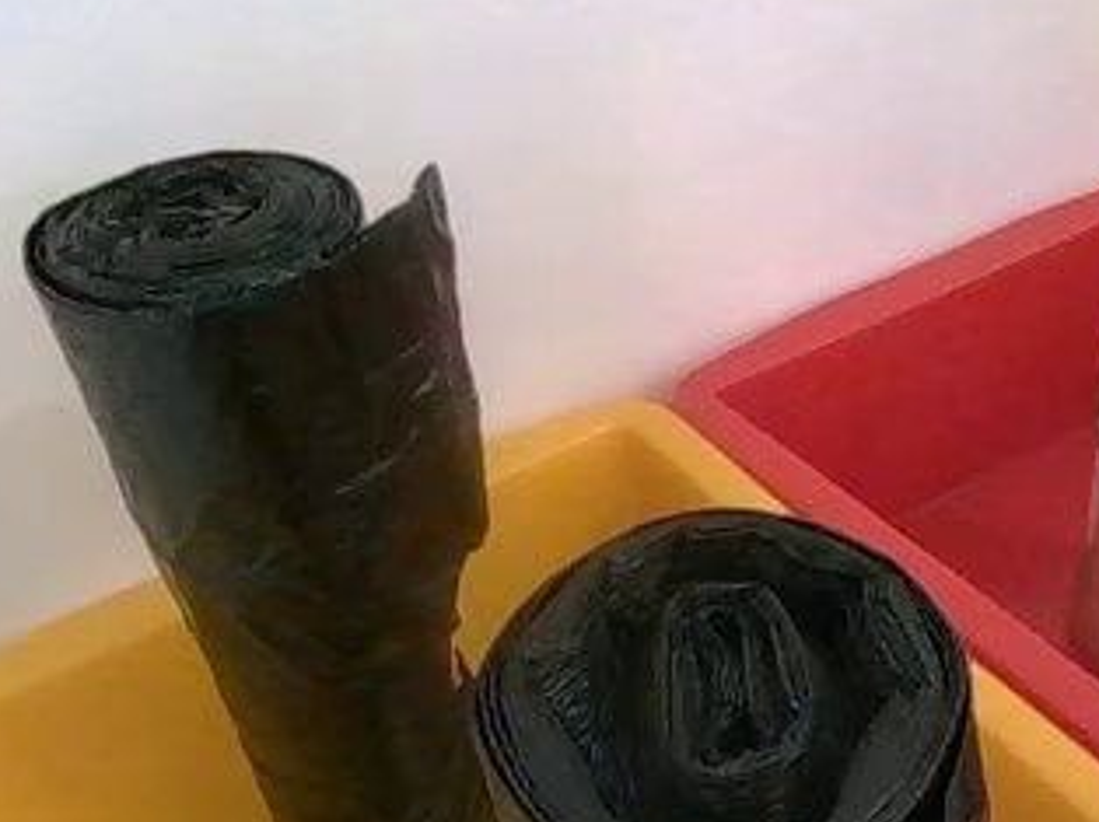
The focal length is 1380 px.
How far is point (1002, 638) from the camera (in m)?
0.247
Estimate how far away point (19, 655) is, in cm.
26.1
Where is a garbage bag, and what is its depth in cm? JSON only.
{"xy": [260, 341], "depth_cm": 17.4}
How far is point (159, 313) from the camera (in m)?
0.169
